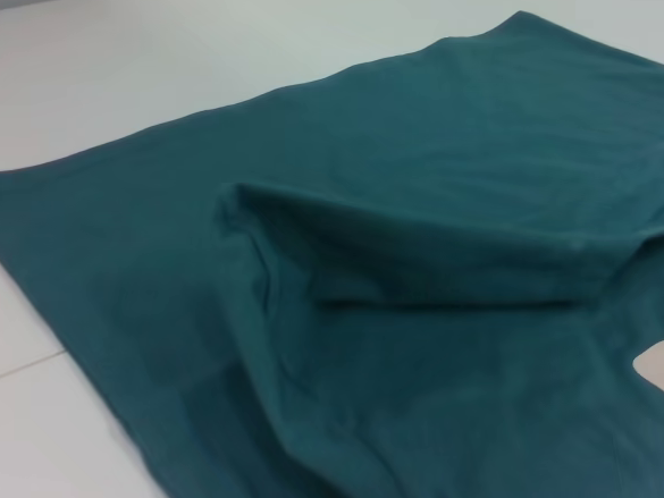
Judge whether the point at 573,462 lies more than 0.6 meters away from the camera. (Y/N) N
How far is the point at 290,220 from where the picture was taken? Answer in metres. Just the number. 0.311
Tell me the distance between the camera and the point at 225,488. Answer in metres. Just the number. 0.249
Checking: how far is the point at 69,56 from my camera right now? Answer in metres. Just the number. 0.625
